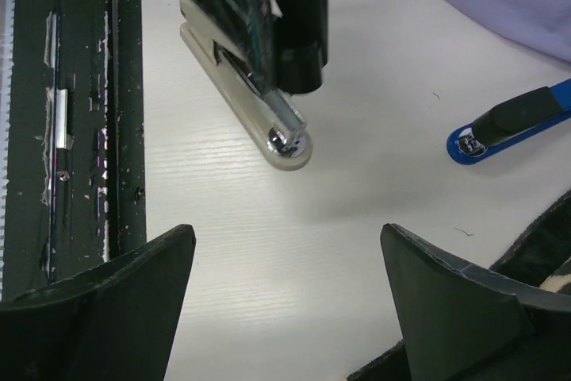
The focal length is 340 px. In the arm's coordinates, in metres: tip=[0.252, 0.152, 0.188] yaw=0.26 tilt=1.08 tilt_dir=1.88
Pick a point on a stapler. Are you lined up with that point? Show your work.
Stapler: at (258, 47)
Spot straight below the gripper: (303, 245)
Gap right in the picture ≈ -0.015 m
Gap up in the picture ≈ 0.092 m
Picture right, in the arm's axes = (cos(yaw), sin(yaw)) = (cos(0.26), sin(0.26)) = (0.966, 0.257)
Picture up, in the arm's axes = (-sin(yaw), cos(yaw)) = (-0.257, 0.966)
Move = gap right × picture right + gap up × picture up = -0.015 × (0.966, 0.257) + 0.092 × (-0.257, 0.966) = (-0.038, 0.085) m
Target = tip + move = (0.252, 0.152) + (-0.038, 0.085) = (0.214, 0.237) m
Length of the move = √((-0.038)² + 0.085²) = 0.093 m
Lined up (within 0.02 m)? 0.093 ≥ 0.02, so no
